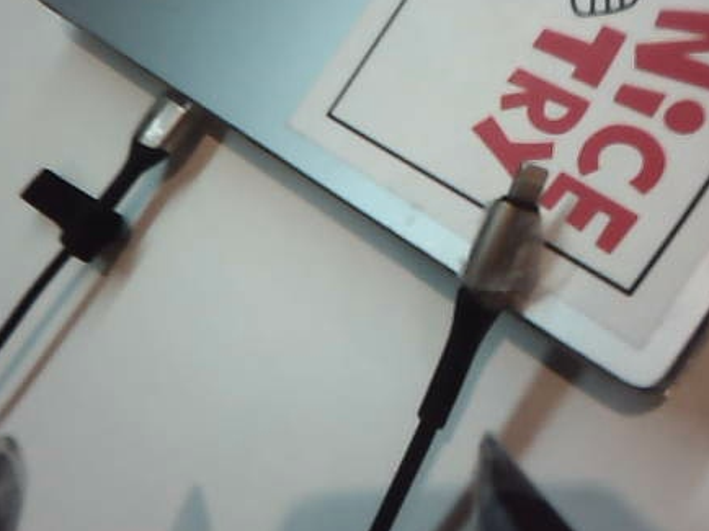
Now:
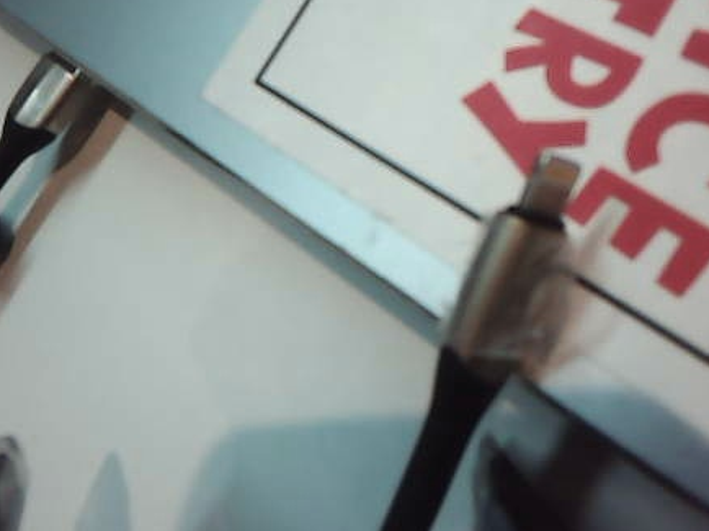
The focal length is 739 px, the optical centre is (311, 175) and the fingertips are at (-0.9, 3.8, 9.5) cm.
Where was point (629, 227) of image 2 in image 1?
[579, 211]
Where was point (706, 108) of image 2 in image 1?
[629, 134]
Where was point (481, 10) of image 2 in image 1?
[484, 68]
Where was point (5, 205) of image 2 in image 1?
[127, 207]
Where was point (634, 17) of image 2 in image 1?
[585, 75]
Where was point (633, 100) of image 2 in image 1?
[583, 129]
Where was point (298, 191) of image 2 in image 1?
[358, 190]
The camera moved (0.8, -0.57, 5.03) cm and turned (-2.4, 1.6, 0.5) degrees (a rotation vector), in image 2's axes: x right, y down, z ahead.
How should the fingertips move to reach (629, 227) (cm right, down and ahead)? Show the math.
Same point in image 1: (579, 211)
Lens distortion: small
With the camera's turn undone = (579, 211) rotated by (2.4, -1.6, -0.5) degrees = (556, 178)
Parallax in x = 556 - 629 = -73 px
Pixels from centre = 556 - 311 = 245 px
Depth = (focal length * move right - pixels from centre * move ahead) / parallax = (739 * 0.8 - 245 * 5.03) / (-73) = (591.2 - 1232.35) / (-73) = -641.15 / (-73) = 8.8 cm
Right of the camera = (x - centre x) * depth / focal length = (629 - 311) * 8.8 / 739 = 3.8 cm
Down from the camera = (y - centre y) * depth / focal length = (227 - 175) * 8.8 / 739 = 0.6 cm
From the fingertips = (right, down, depth) - fingertips = (3.8, 0.6, 8.8) - (-0.9, 3.8, 9.5) = (4.7, -3.2, -0.7) cm
Is that point where the fingertips would close? no
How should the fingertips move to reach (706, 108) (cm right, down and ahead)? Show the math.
Same point in image 1: (629, 134)
Lens distortion: small
With the camera's turn undone = (629, 134) rotated by (2.4, -1.6, -0.5) degrees = (605, 101)
Parallax in x = 605 - 706 = -101 px
Pixels from centre = 605 - 311 = 294 px
Depth = (focal length * move right - pixels from centre * move ahead) / parallax = (739 * 0.8 - 294 * 5.03) / (-101) = (591.2 - 1478.82) / (-101) = -887.62 / (-101) = 8.8 cm
Right of the camera = (x - centre x) * depth / focal length = (706 - 311) * 8.8 / 739 = 4.7 cm
Down from the camera = (y - centre y) * depth / focal length = (108 - 175) * 8.8 / 739 = -0.8 cm
From the fingertips = (right, down, depth) - fingertips = (4.7, -0.8, 8.8) - (-0.9, 3.8, 9.5) = (5.6, -4.6, -0.7) cm
Is that point where the fingertips would close? no
